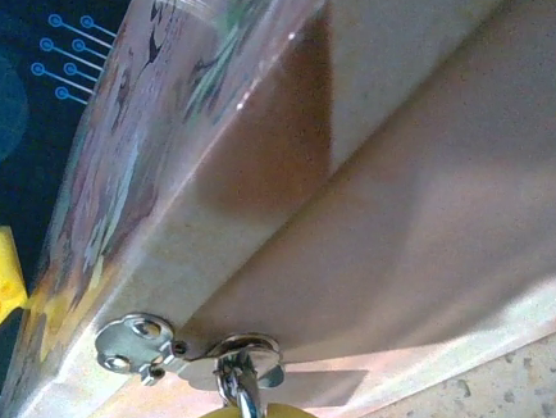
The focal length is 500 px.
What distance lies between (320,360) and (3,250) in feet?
0.48

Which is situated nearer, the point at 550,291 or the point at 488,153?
the point at 488,153

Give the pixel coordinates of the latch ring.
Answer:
[245,350]

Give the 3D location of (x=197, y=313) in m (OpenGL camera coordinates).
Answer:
(-0.013, -0.017, -0.083)

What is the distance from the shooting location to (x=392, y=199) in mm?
66

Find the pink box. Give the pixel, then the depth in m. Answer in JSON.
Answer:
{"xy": [414, 192], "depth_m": 0.066}

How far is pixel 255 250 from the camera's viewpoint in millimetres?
70

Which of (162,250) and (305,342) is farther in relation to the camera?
(305,342)

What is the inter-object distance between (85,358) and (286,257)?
1.97 inches

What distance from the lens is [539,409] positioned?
3.97 inches

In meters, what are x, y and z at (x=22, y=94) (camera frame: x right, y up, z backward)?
(-0.354, 0.159, -0.685)

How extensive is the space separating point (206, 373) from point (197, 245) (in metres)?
0.04

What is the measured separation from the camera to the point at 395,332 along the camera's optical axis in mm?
97

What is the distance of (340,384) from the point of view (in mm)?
115

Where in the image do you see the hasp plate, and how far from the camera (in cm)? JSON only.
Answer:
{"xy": [135, 342], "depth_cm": 8.7}

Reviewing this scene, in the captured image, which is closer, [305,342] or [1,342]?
[305,342]

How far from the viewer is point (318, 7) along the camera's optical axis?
4.7 centimetres

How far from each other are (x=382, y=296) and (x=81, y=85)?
733mm

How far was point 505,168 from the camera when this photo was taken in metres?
0.06

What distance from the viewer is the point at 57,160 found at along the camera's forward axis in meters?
0.70
